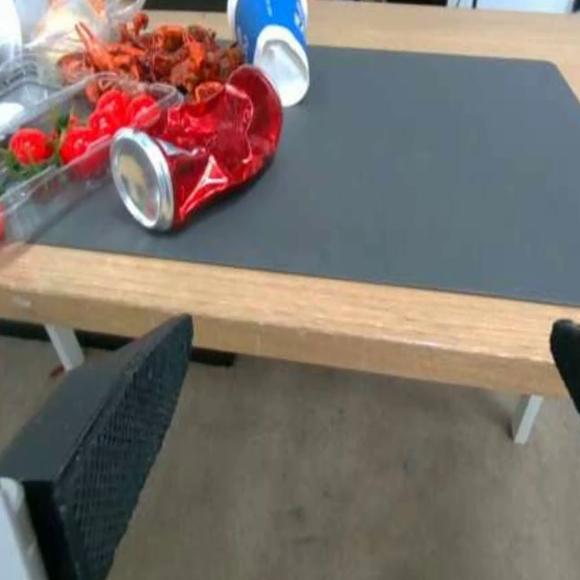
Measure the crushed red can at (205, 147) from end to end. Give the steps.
Actual size ≈ 12.7 cm
Edges: (119, 194), (281, 107)
Size in the image = sqrt((281 - 119)^2 + (194 - 107)^2) = 184 px
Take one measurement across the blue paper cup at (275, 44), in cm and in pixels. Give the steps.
Actual size ≈ 6.6 cm
Edges: (241, 46), (306, 44)
Size in the image = sqrt((306 - 241)^2 + (46 - 44)^2) = 65 px
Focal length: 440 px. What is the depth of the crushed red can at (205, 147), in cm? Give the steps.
Depth = focal length * actual size / size in the image = 440 * 12.7 / 184 = 30.4 cm
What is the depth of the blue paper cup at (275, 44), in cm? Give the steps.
Depth = focal length * actual size / size in the image = 440 * 6.6 / 65 = 44.7 cm
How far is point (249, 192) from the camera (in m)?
0.32
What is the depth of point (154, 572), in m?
0.87
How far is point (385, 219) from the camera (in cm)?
29.6
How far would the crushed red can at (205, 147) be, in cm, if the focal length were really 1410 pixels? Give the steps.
Depth = focal length * actual size / size in the image = 1410 * 12.7 / 184 = 97.3 cm
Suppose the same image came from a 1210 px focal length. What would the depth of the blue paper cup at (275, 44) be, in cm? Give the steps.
Depth = focal length * actual size / size in the image = 1210 * 6.6 / 65 = 122.9 cm
